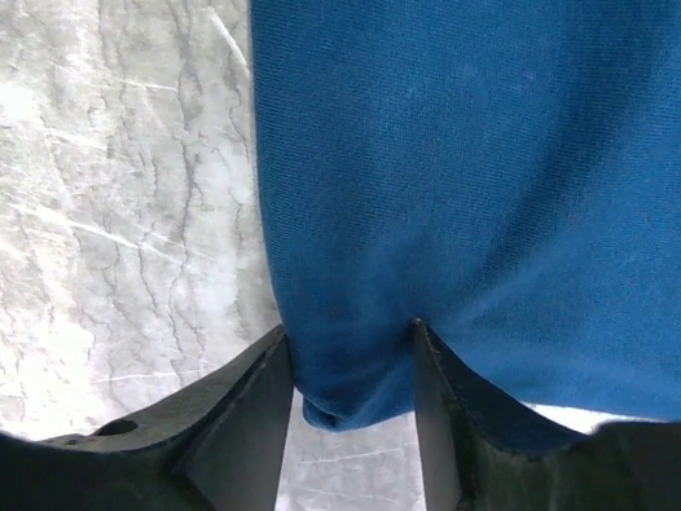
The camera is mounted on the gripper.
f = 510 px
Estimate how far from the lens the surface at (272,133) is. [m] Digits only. 0.125
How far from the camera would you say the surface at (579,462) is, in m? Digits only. 0.036
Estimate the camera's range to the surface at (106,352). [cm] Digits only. 15.4
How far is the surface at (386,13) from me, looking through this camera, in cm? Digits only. 11.3
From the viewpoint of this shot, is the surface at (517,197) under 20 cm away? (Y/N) Y
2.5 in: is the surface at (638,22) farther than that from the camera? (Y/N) Y
